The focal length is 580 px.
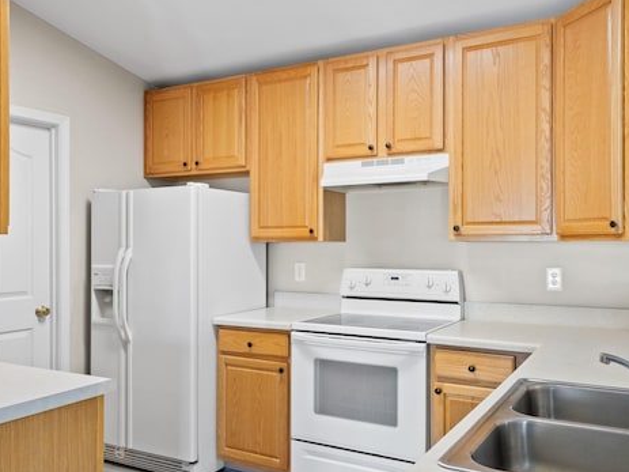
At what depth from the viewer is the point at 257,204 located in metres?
3.37

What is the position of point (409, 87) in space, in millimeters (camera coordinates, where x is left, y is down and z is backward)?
(-476, -739, -2891)

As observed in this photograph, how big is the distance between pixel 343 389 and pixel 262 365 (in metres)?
0.48

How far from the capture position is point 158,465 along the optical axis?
3161 millimetres

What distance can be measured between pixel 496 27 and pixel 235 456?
8.28 ft

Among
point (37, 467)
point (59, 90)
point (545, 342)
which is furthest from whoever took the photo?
point (59, 90)

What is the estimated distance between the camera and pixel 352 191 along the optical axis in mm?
3310

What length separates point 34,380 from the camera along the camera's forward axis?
1.75m

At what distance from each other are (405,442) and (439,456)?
154 cm

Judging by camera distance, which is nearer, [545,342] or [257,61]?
[545,342]

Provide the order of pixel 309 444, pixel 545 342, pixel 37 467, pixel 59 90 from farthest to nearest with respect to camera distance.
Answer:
pixel 59 90 → pixel 309 444 → pixel 545 342 → pixel 37 467

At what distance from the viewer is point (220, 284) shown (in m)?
3.24

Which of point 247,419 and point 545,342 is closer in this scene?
point 545,342

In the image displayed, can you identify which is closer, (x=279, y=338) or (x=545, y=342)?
(x=545, y=342)

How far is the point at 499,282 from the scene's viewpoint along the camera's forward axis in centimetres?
296

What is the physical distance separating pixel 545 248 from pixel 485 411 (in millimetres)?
1678

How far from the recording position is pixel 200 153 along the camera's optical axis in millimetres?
3613

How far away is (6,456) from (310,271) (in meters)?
2.18

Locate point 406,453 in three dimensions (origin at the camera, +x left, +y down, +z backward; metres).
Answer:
(-0.41, 0.96, -2.57)

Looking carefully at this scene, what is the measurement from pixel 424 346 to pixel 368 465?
63cm

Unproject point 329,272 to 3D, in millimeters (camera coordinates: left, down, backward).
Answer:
(-91, 219, -3474)

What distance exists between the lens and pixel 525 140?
2.59 metres

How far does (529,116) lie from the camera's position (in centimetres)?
258
